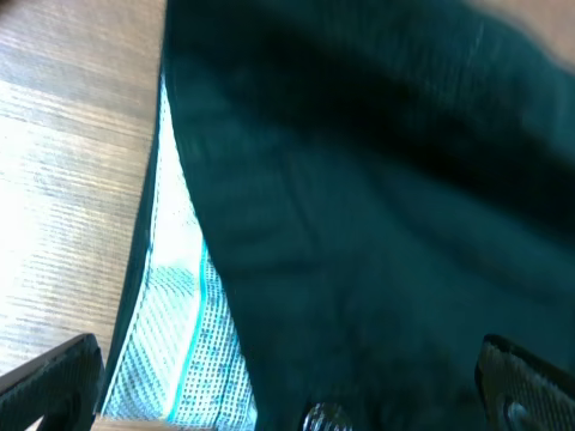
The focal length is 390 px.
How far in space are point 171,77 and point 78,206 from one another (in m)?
0.068

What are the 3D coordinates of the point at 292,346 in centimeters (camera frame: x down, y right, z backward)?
(5.6, 0.2, -16.6)

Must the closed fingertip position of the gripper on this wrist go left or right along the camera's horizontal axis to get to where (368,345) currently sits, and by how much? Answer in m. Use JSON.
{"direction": "right", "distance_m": 0.036}

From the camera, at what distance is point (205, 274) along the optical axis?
15.8 centimetres

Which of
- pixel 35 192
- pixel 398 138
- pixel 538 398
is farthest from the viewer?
pixel 398 138

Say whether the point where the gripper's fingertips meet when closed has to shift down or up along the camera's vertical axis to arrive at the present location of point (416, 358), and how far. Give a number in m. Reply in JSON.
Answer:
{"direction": "down", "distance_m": 0.034}

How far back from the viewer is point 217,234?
165 mm

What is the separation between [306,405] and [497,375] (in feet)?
0.318

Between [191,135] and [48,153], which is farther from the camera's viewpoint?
[191,135]

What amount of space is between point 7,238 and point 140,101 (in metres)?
0.072

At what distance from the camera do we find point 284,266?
0.565 feet

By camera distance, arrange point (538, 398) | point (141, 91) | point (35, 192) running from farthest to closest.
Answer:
point (141, 91)
point (35, 192)
point (538, 398)

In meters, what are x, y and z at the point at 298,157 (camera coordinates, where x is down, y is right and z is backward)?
(-0.028, 0.005, -0.185)

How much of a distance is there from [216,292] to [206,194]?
4.2 cm

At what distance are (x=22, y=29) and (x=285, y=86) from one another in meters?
0.108

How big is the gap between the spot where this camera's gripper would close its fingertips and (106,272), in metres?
0.087

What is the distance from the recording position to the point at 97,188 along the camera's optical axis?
0.497 feet

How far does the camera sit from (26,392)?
0.070 metres

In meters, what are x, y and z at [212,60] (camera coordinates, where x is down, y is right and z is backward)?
(-0.069, -0.033, -0.173)

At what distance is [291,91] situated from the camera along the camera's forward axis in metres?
0.181

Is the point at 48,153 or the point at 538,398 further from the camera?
the point at 48,153

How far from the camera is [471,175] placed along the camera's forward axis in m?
0.208

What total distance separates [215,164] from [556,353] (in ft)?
0.695

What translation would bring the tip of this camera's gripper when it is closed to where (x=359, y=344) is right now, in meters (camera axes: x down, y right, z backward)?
(0.025, 0.032, -0.081)

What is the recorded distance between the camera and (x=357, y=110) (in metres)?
0.188

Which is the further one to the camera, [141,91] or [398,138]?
[398,138]

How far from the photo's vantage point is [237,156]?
0.176 m
